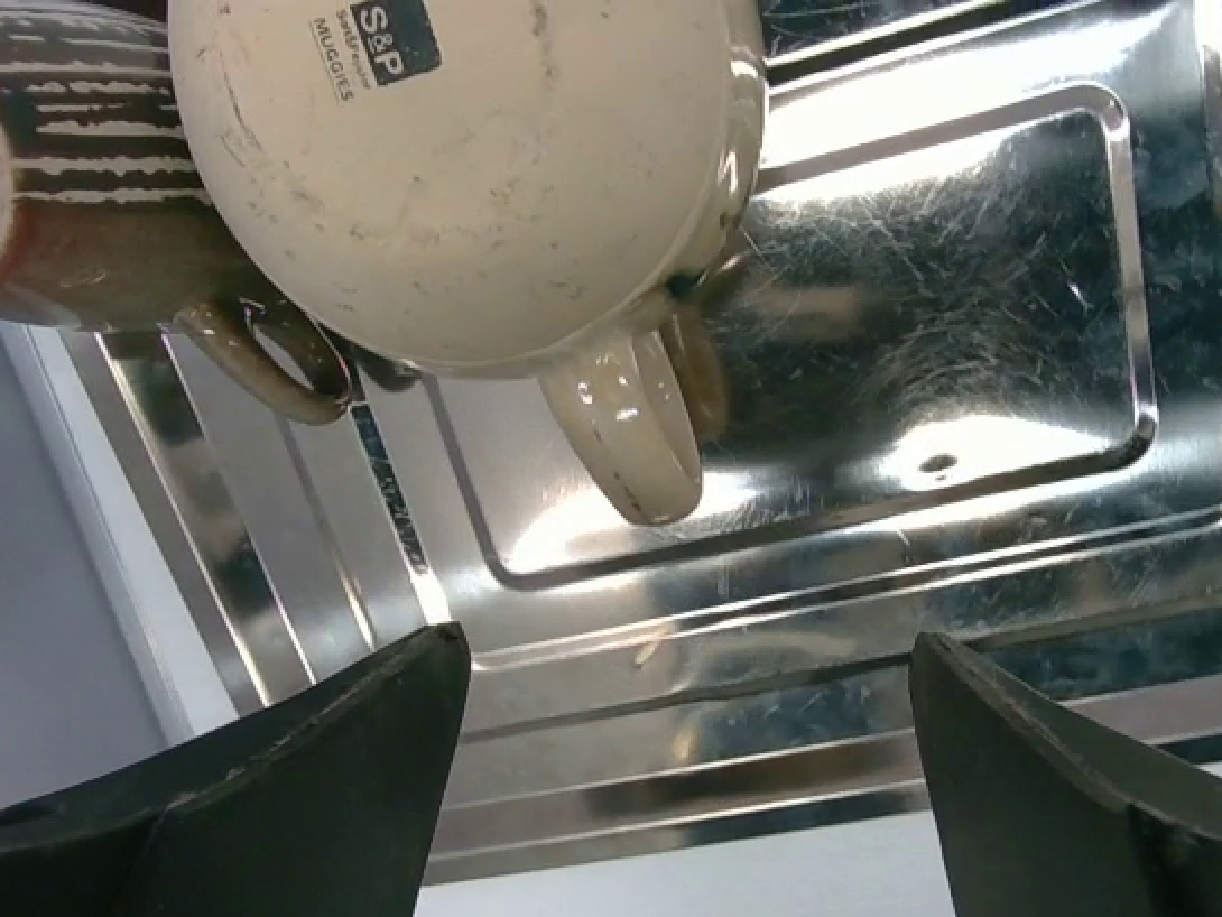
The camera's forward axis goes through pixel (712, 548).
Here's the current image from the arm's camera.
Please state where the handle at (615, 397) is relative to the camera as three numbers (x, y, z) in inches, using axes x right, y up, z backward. (-0.7, 1.1, -6.4)
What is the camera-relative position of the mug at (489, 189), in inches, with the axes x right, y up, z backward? (-1.3, 2.1, -5.2)
